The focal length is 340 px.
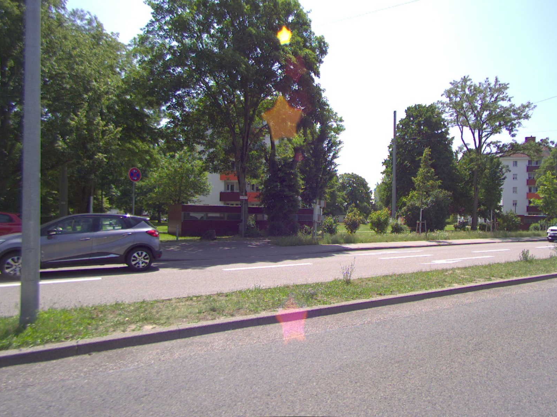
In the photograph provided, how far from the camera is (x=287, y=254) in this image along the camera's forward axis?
43.2ft

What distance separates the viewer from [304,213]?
98.5ft

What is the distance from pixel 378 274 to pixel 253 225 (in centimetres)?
1635

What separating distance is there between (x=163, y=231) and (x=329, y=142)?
11860 millimetres

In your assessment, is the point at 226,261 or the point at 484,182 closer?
the point at 226,261

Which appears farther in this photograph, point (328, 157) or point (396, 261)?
point (328, 157)

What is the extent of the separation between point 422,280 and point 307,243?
10813mm

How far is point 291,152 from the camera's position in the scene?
2759cm

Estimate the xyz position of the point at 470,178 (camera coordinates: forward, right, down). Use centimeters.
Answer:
(4093, 2376, -361)

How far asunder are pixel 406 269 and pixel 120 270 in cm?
720

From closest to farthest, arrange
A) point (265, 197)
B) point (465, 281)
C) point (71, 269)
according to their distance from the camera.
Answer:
1. point (465, 281)
2. point (71, 269)
3. point (265, 197)

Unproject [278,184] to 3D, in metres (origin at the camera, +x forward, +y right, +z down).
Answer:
(23.96, 0.03, -1.59)

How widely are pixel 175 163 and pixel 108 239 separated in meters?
23.0

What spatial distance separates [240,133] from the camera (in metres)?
22.3

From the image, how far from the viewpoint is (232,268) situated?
30.2 ft

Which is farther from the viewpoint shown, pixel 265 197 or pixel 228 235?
pixel 265 197

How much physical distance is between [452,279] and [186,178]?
2731 cm

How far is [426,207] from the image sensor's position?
2974 centimetres

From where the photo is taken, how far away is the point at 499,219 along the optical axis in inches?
1624

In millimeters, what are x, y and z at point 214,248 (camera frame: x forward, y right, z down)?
(14874, -2715, 1663)

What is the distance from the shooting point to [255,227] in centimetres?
2284

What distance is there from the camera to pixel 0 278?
7.83m

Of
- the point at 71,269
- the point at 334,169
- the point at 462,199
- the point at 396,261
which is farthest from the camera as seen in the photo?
the point at 462,199
